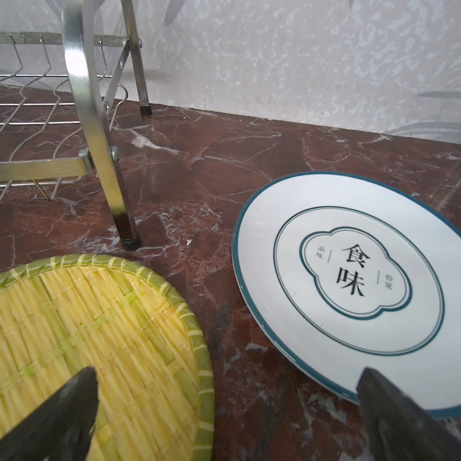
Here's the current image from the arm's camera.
Q: Does dragging the white plate at 378,278 leftward take it away from the middle of the image?
A: No
Q: After a horizontal flip (left swapped with right), which half of the image would the part of the yellow woven plate at 43,338 be in, right or left?
A: Right
